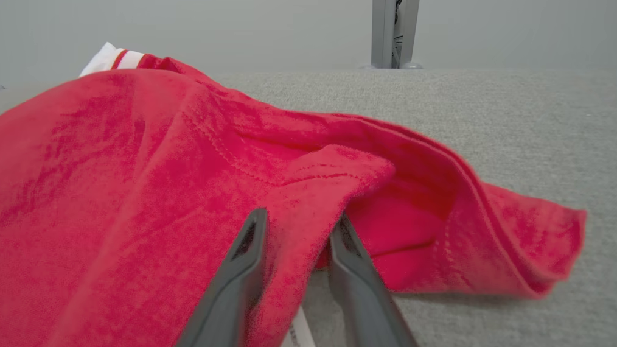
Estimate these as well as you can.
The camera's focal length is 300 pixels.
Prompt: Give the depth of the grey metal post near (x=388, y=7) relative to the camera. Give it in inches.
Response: Maybe 18.5 in.

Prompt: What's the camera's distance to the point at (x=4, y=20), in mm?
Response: About 588 mm.

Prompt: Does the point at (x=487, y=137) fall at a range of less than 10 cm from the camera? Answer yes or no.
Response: No.

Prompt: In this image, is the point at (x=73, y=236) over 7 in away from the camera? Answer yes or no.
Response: No.

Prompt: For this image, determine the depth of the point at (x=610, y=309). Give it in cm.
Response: Its depth is about 9.1 cm.

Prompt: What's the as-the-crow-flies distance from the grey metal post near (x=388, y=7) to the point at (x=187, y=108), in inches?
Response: Roughly 17.5 in.

